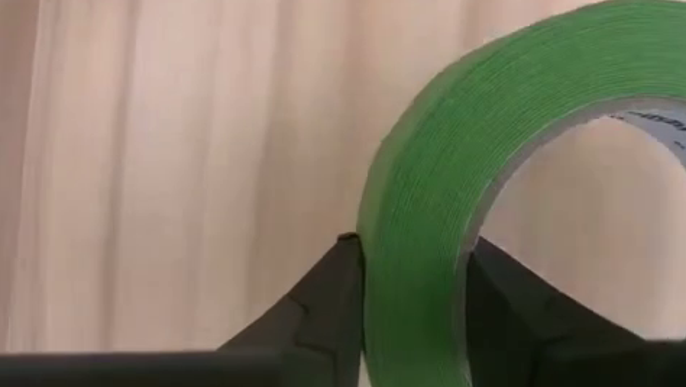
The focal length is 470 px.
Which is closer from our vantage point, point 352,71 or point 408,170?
point 408,170

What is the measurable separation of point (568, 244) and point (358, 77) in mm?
91

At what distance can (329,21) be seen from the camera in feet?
0.447

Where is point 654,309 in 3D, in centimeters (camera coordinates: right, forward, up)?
(11.5, 16.8, -4.3)

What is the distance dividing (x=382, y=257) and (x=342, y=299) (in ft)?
0.076

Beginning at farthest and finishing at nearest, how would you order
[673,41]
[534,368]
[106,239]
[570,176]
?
1. [570,176]
2. [106,239]
3. [673,41]
4. [534,368]

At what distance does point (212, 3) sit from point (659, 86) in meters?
0.113

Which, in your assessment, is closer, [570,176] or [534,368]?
[534,368]

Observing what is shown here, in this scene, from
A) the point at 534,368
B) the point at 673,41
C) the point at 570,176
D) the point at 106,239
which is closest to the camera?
the point at 534,368

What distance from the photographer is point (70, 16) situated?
0.404 ft

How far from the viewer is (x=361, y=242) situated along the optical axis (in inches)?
3.82

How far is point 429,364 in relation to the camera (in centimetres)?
9.7

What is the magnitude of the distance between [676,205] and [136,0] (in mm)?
193

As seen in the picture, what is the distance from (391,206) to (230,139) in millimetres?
61

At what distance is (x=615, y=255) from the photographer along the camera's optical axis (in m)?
0.163

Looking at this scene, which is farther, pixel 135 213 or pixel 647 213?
pixel 647 213

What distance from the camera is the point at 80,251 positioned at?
0.129m

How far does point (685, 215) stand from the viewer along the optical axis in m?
0.168

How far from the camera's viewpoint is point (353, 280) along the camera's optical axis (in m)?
0.081

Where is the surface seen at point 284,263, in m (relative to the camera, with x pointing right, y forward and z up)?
(-0.017, 0.140, -0.020)

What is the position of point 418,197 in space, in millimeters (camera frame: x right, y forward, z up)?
(15, 93, -1)

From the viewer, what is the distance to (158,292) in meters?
0.134
